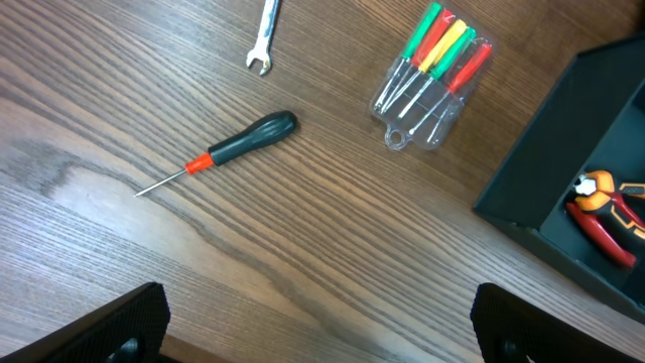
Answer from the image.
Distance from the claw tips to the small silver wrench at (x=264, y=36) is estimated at 9.3 inches.
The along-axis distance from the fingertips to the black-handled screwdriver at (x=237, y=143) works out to 7.1 inches.
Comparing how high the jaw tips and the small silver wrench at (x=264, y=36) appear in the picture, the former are lower.
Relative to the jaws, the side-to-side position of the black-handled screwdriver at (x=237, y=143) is 2.7 inches left.
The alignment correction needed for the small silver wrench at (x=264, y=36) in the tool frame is 1.9 inches left and 2.4 inches up.
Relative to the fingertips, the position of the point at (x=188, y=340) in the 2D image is lower.
